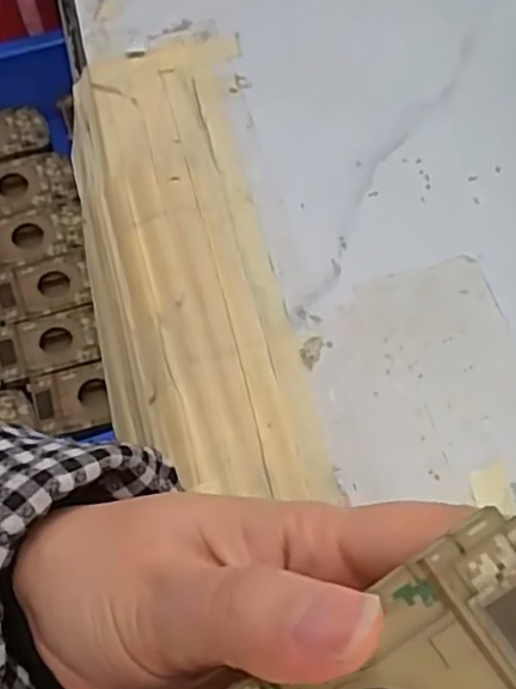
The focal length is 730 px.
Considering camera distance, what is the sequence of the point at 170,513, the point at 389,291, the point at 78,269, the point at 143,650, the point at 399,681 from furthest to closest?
the point at 78,269, the point at 389,291, the point at 170,513, the point at 143,650, the point at 399,681

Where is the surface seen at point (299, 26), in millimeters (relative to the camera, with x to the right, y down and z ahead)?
(22, -161, 408)

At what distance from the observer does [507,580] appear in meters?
0.126

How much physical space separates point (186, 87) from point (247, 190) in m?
0.074

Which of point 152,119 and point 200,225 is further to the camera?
point 152,119

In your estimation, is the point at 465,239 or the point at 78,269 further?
the point at 78,269

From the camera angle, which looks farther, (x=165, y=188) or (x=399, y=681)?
(x=165, y=188)

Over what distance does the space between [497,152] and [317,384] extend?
145 millimetres

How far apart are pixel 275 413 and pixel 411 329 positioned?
6.8cm

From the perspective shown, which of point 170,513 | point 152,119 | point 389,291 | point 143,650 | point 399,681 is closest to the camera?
point 399,681

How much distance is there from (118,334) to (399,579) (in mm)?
201

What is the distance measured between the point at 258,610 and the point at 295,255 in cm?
21.5

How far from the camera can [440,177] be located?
13.63 inches

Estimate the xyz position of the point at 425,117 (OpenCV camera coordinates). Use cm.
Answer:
(7.9, -10.4, 36.4)

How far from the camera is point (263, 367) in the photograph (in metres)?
0.294

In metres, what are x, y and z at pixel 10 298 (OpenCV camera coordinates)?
(-0.195, -0.033, 0.583)

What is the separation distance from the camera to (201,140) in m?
0.357

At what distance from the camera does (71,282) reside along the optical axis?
589mm

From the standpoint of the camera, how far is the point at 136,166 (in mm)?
345

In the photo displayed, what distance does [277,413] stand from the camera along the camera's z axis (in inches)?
11.17

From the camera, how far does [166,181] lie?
338 mm

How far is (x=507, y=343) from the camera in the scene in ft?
0.994

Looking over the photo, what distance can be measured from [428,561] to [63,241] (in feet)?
1.726
